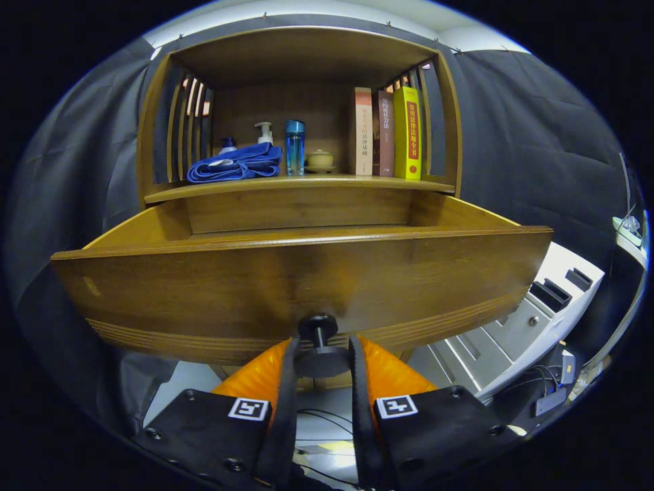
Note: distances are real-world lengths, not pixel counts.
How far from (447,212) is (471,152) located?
0.901m

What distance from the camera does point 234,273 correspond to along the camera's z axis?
12.6 cm

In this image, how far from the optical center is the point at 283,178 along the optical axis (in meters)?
0.351

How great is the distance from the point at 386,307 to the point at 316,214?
33.2 centimetres

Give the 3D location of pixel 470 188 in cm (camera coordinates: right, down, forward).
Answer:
(76.2, -35.5, 97.3)

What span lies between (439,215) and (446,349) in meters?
0.486

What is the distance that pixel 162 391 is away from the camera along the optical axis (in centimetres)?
65.7

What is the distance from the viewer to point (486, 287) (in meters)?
0.178

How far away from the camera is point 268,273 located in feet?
0.427

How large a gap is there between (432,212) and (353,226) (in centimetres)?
17.4

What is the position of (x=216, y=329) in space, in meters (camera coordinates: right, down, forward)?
(-0.083, 0.072, 0.143)

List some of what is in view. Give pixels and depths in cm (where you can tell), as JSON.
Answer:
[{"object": "wooden drawer", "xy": [302, 280], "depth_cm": 13.6}, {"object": "wooden cabinet", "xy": [297, 184], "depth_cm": 31.2}, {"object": "white pump bottle", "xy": [266, 131], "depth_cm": 54.3}, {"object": "dark round knob", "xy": [319, 340]}, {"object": "small lidded pot", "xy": [321, 159], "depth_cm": 55.6}, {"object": "folded blue cloth", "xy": [236, 165], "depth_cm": 37.8}]

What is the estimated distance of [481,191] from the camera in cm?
98.9

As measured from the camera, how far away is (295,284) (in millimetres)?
136

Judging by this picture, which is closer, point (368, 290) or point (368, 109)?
point (368, 290)

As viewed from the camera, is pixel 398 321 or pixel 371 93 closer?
pixel 398 321

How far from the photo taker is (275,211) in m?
0.440

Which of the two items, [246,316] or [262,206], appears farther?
[262,206]
